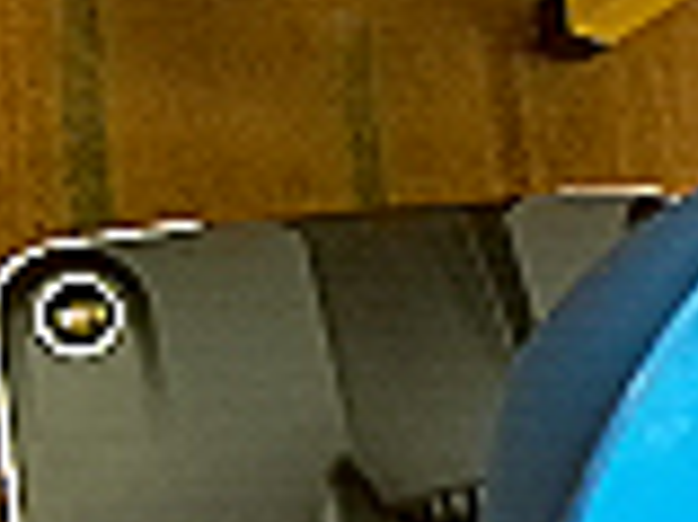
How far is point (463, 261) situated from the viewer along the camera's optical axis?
0.708 metres

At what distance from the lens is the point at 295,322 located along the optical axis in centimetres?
58.0

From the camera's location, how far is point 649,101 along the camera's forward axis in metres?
1.196

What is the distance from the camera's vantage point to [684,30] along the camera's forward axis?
1254 mm

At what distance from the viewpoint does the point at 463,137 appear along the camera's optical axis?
1050 millimetres

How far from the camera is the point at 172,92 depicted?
0.898 m

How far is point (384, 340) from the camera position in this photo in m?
0.639

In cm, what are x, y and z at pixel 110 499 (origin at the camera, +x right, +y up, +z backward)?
(-15.0, -15.0, -50.2)

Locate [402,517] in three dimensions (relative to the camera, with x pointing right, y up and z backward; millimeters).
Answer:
(39, -188, -580)

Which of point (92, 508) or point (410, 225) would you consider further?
point (410, 225)

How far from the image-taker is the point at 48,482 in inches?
19.44

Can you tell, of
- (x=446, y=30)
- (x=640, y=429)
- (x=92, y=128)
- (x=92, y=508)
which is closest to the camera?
(x=640, y=429)

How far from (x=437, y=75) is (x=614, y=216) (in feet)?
1.281

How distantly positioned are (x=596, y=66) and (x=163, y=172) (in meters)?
0.656

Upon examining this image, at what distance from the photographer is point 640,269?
12.8 centimetres

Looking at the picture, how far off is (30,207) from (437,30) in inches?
21.98

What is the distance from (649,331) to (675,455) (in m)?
0.075

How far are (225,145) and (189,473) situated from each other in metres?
0.476

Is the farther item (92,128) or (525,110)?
(525,110)

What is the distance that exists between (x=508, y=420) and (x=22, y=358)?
43.4 cm

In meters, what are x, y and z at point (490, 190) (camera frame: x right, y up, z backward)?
(0.186, 0.093, -1.057)

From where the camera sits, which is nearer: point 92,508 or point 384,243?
point 92,508

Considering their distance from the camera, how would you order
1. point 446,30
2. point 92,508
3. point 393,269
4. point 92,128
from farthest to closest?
point 446,30 → point 92,128 → point 393,269 → point 92,508
